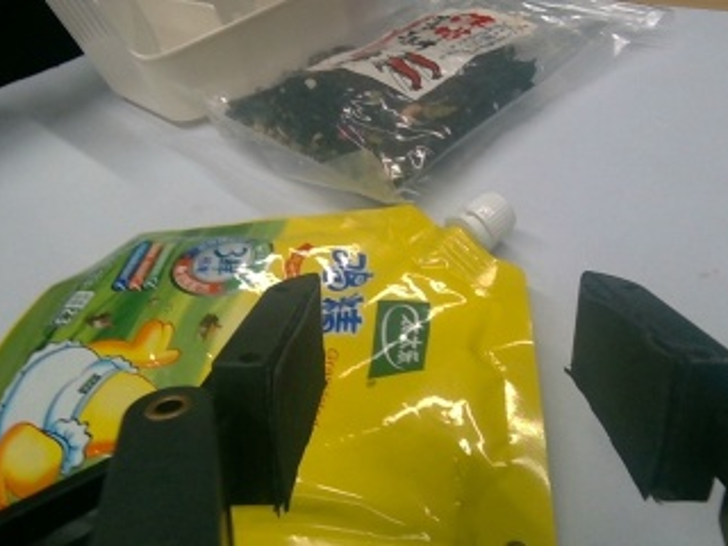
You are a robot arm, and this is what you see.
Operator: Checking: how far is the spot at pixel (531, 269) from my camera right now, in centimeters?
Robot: Around 19.7 centimeters.
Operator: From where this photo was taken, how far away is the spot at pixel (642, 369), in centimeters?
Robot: Its depth is about 7.3 centimeters.
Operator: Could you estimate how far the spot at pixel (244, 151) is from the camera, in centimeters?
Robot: Its depth is about 31.4 centimeters.
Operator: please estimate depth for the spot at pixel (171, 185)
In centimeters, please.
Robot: Roughly 30.2 centimeters.
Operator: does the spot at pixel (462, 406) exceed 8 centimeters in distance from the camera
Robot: Yes
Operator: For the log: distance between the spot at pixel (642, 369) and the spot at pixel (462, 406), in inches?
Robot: I get 2.9 inches.
